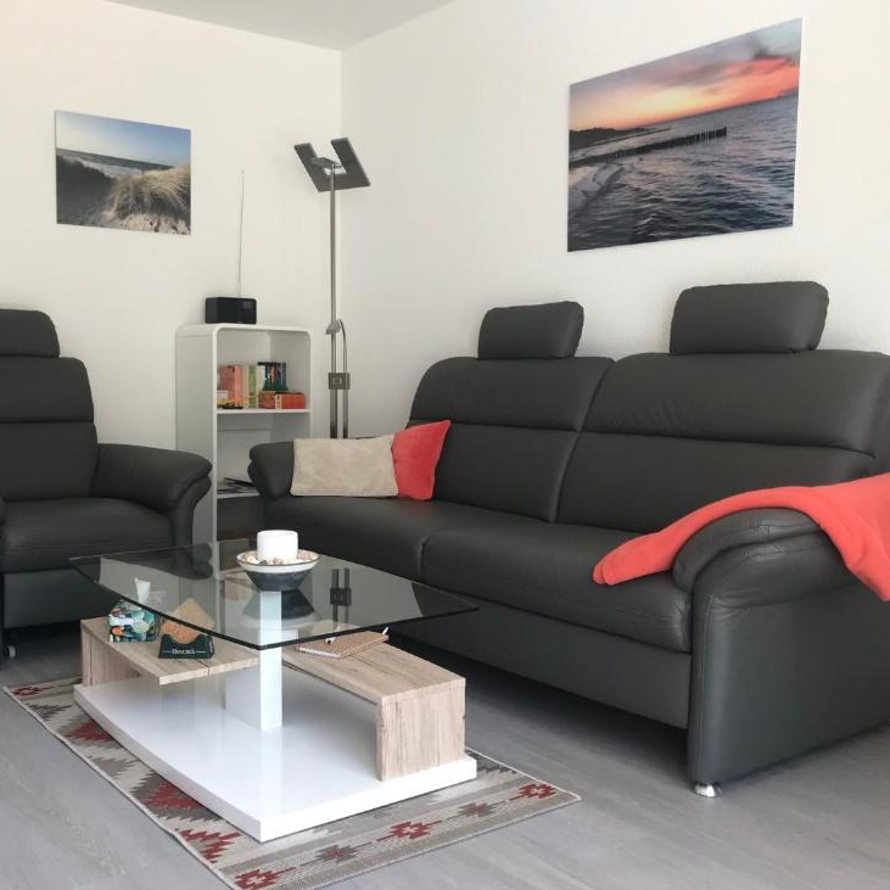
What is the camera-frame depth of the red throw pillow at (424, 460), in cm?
400.4
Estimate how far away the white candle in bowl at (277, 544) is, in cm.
262.5
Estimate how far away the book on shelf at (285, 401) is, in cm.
499.6
